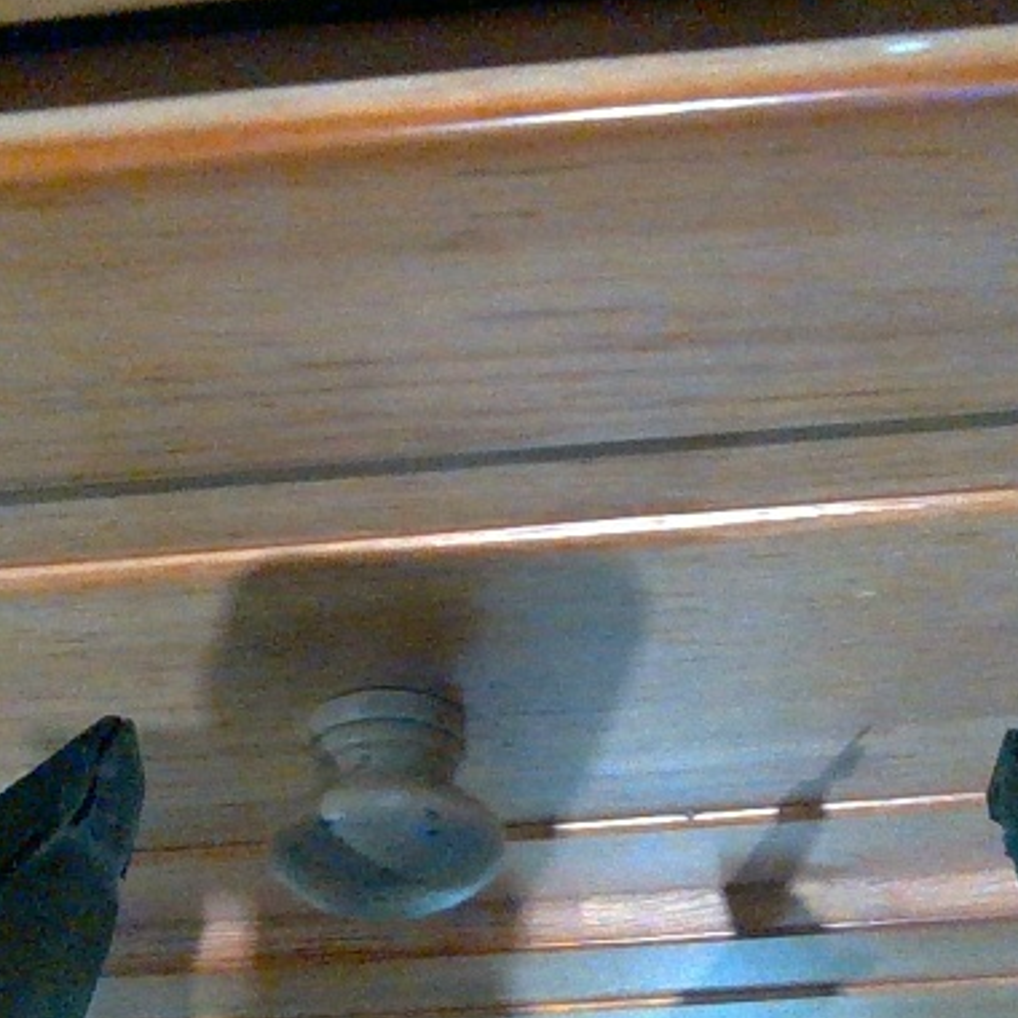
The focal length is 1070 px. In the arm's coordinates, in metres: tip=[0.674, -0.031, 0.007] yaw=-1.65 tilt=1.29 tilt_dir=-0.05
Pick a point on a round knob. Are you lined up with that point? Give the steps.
Round knob: at (392, 810)
Going straight down, the gripper lands at: (561, 765)
Offset right in the picture: about -0.016 m
Offset up in the picture: about -0.004 m
Picture right, in the arm's axes = (cos(yaw), sin(yaw)) = (cos(-1.65), sin(-1.65)) = (-0.079, -0.997)
Picture up, in the arm's axes = (-sin(yaw), cos(yaw)) = (0.997, -0.079)
Move = offset right * picture right + offset up * picture up = -0.016 * (-0.079, -0.997) + (-0.004) * (0.997, -0.079) = (-0.003, 0.016) m
Target = tip + move = (0.674, -0.031) + (-0.003, 0.016) = (0.671, -0.015) m
Length of the move = sqrt((-0.003)^2 + 0.016^2) = 0.016 m
Lined up (within 0.02 m)? 0.016 < 0.02, so yes
